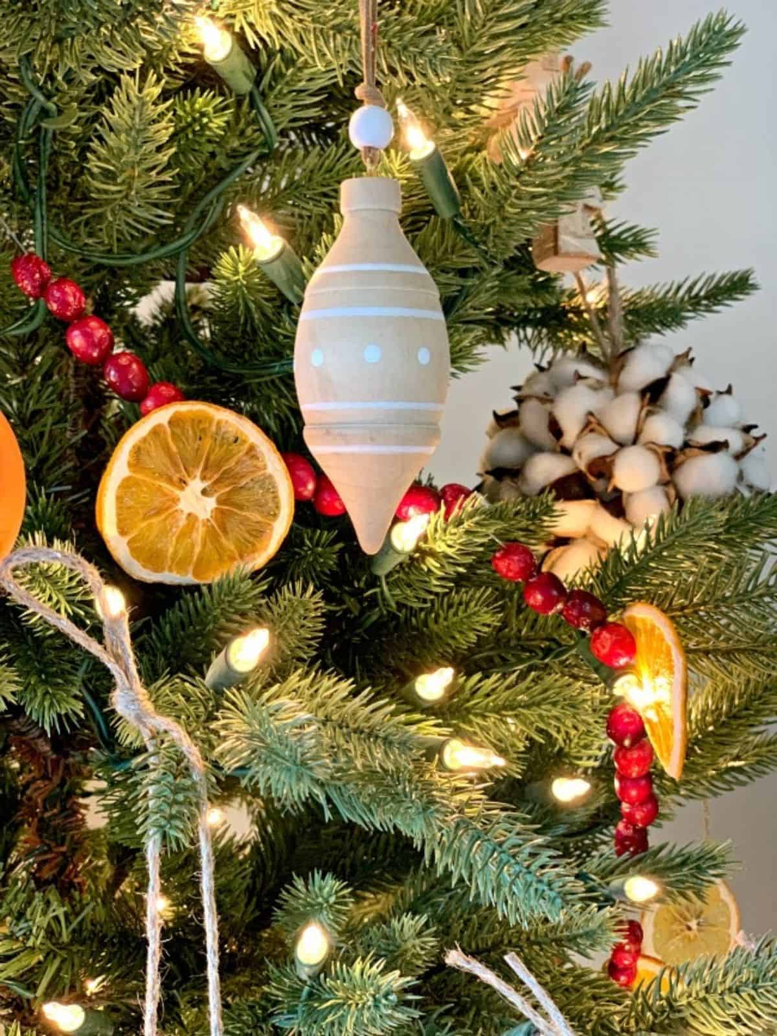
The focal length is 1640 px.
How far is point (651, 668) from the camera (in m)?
0.616
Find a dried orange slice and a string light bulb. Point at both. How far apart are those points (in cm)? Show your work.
Dried orange slice: pixel (194, 495), depth ≈ 60.3 cm
String light bulb: pixel (469, 756), depth ≈ 57.6 cm
Difference in the image plane ≈ 13.6 cm
Depth difference = 60.3 − 57.6 = 2.7 cm
Distance = √(difference in the image plane² + depth difference²) = √(13.6² + 2.7²) = 13.9 cm
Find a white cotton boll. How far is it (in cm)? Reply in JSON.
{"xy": [707, 476], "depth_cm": 69.4}
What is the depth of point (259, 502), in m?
0.604
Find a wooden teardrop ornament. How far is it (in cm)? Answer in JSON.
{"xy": [372, 360], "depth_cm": 51.9}
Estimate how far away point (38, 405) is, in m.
0.614
